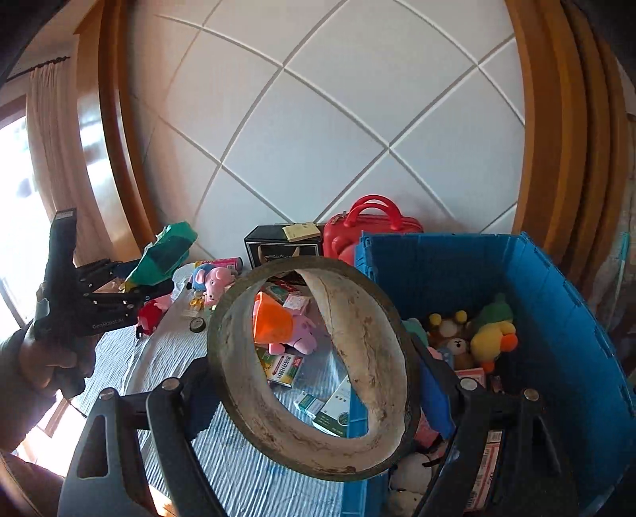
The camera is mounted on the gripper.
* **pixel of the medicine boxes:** [284, 368]
